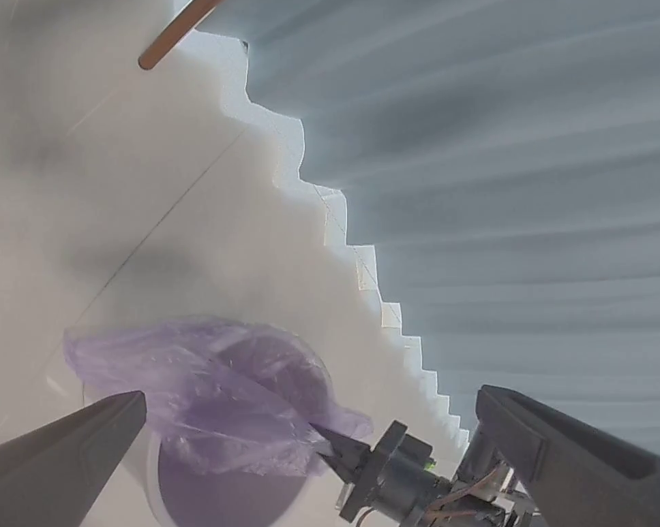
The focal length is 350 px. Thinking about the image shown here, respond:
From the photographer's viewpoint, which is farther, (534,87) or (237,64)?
(237,64)

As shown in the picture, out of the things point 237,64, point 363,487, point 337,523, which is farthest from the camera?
point 337,523

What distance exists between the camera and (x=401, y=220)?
77.2 cm

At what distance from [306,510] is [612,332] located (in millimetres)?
853

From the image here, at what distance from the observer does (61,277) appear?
0.373 meters

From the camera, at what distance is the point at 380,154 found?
1.995ft

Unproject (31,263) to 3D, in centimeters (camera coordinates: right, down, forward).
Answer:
(-35.9, 0.9, 34.2)

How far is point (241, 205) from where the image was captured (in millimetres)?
629

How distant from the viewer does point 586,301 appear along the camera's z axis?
76.2 cm

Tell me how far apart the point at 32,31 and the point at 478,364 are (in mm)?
1353

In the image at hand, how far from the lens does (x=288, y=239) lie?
0.732 metres

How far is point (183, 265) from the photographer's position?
1.724 feet

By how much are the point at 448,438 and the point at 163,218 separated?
61.15 inches

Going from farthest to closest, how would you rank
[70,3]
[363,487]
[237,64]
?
[237,64] → [70,3] → [363,487]

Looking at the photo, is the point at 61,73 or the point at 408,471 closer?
the point at 408,471

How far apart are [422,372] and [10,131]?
133.0cm

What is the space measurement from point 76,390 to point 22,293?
0.143 m

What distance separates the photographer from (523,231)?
62.0 cm

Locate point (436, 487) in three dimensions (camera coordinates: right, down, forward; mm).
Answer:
(98, 205, 292)

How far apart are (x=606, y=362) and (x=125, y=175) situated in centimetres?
124.7

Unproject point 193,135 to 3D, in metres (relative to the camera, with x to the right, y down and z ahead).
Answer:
(-0.230, -0.215, 0.545)

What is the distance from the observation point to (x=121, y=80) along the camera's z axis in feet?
1.414

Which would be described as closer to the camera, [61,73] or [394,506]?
[394,506]
